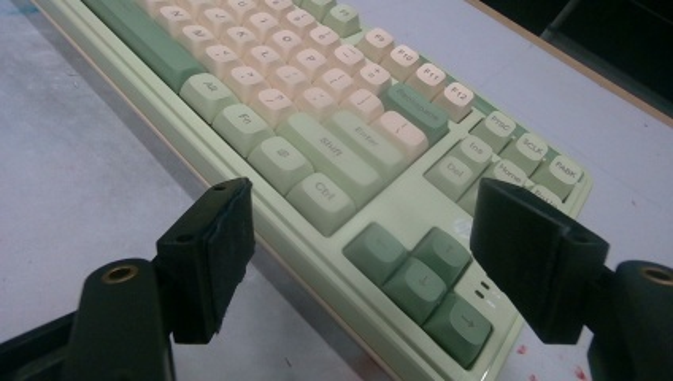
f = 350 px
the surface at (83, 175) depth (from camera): 14 cm.
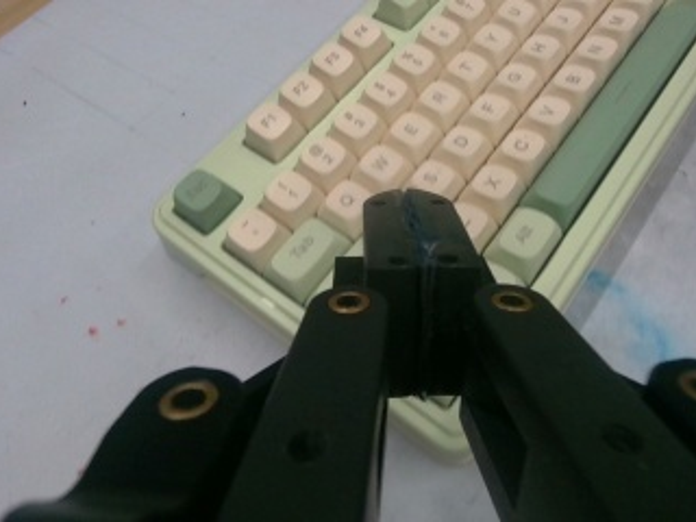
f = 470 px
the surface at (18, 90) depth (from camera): 29 cm.
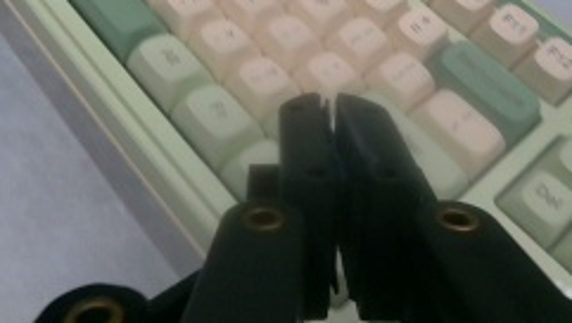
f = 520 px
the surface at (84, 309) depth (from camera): 6 cm.
